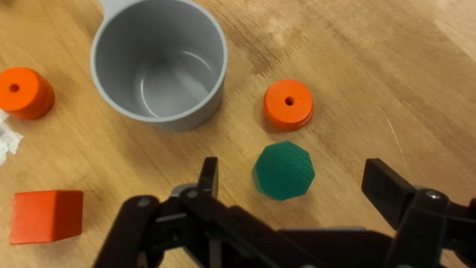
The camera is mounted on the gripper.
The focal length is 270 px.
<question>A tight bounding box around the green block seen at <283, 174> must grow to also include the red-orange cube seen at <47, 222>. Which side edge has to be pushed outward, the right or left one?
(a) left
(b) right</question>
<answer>(a)</answer>
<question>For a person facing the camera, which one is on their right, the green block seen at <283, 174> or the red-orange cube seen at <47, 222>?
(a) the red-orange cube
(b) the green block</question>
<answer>(a)</answer>
